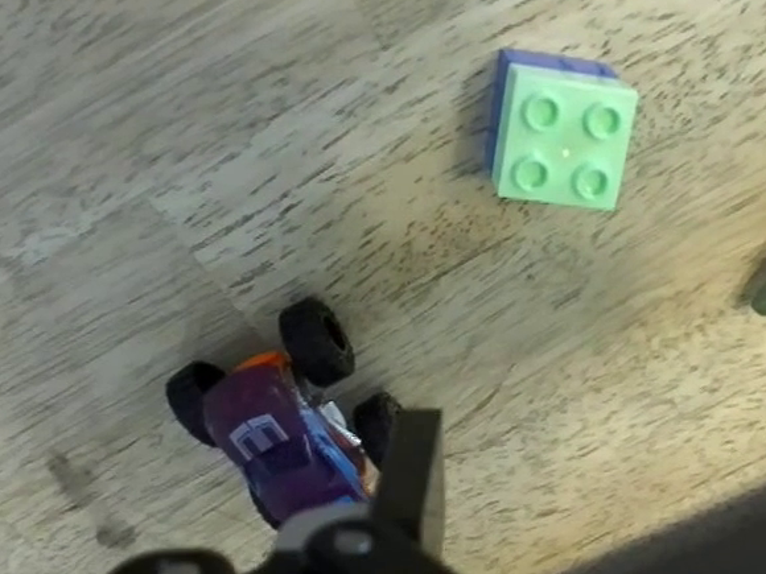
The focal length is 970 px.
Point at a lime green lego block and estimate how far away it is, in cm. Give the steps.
Location: (568, 111)
Edge pixels: (554, 203), (573, 73)
Apparent span = √((573 − 554)² + (203 − 73)²) = 131 px
True span ≈ 3.7 cm
Distance from the camera = focal length × true span ÷ apparent span = 970 × 3.7 ÷ 131 = 27.4 cm
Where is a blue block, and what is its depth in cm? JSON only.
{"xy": [510, 56], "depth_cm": 26.3}
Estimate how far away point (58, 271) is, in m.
0.284
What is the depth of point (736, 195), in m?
0.298
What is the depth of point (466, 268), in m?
0.299
